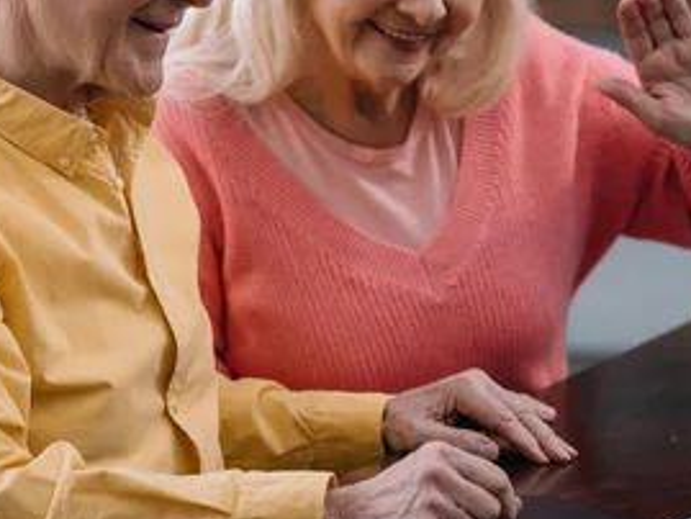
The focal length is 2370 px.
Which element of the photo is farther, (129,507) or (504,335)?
(504,335)

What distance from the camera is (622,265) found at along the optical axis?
4492 millimetres

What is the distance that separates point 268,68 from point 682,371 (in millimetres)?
477

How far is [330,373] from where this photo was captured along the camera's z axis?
219 centimetres

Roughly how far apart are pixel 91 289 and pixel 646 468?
45 cm

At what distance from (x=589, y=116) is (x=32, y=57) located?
83cm

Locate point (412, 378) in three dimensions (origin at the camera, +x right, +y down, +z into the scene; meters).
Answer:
(0.06, 0.11, 2.22)

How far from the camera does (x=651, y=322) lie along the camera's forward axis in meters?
4.52

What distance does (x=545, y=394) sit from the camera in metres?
2.09

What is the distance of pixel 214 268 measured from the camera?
7.27 feet

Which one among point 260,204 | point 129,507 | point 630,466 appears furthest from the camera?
point 260,204

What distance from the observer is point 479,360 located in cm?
224

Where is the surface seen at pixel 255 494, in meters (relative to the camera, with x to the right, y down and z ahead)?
(-0.06, 0.15, 1.54)

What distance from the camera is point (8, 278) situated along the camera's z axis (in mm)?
1673

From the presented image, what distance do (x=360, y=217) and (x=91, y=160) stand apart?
0.51 metres

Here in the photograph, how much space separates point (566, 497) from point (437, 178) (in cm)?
59

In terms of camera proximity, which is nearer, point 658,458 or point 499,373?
point 658,458

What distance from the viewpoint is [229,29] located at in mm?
2251

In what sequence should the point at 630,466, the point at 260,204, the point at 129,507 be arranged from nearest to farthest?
the point at 129,507
the point at 630,466
the point at 260,204

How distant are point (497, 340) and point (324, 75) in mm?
303

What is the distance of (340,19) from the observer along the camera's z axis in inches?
87.0

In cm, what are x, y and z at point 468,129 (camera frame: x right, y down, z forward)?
(12, -13, 232)

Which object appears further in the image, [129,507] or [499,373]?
[499,373]
